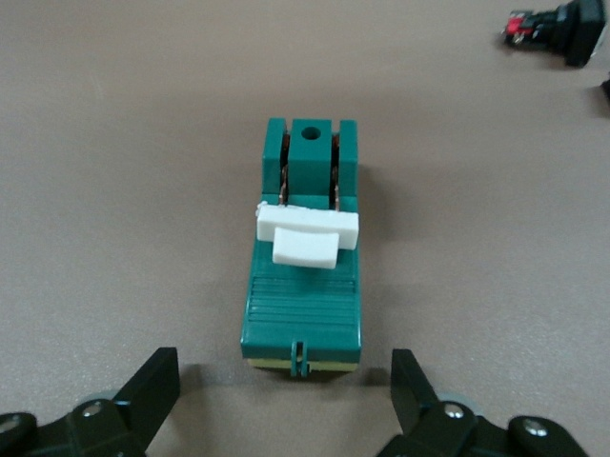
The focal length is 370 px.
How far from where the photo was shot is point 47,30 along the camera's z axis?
318 millimetres

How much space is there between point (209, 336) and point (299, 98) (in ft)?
0.57

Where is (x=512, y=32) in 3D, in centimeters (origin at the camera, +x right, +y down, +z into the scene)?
(15.8, -15.5, 28.3)

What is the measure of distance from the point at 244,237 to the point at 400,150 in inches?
4.32

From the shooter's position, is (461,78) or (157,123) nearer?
(157,123)

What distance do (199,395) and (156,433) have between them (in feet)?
0.07

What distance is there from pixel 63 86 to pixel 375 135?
0.23m

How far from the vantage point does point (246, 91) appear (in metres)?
0.26

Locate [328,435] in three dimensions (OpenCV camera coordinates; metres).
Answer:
(0.008, 0.077, 0.138)

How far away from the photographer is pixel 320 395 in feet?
0.48

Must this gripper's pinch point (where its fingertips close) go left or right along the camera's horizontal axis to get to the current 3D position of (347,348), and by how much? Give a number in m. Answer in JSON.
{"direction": "right", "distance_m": 0.024}

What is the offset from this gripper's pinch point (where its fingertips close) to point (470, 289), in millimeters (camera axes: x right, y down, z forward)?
(86, -35, 8)

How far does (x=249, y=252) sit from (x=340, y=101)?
13.3cm

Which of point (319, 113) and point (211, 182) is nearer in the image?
point (211, 182)

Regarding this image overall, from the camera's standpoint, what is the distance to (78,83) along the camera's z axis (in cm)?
27.3

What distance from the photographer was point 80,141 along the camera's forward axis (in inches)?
9.30

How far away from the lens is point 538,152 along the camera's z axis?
0.735 feet

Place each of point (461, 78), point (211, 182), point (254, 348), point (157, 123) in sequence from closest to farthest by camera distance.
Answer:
point (254, 348) → point (211, 182) → point (157, 123) → point (461, 78)

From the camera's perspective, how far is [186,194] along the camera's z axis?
209mm

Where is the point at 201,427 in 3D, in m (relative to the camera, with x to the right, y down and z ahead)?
(-0.041, 0.075, 0.141)

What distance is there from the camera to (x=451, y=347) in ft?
0.52

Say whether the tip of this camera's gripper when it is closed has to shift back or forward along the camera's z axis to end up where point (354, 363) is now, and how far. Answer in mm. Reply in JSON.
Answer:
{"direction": "back", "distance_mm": 27}

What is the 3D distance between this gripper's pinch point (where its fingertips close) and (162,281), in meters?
0.07

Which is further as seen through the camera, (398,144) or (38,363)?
(398,144)

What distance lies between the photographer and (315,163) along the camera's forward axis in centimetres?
15.6

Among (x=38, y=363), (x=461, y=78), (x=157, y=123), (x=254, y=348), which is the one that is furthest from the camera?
(x=461, y=78)

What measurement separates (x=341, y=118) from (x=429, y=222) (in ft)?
0.32
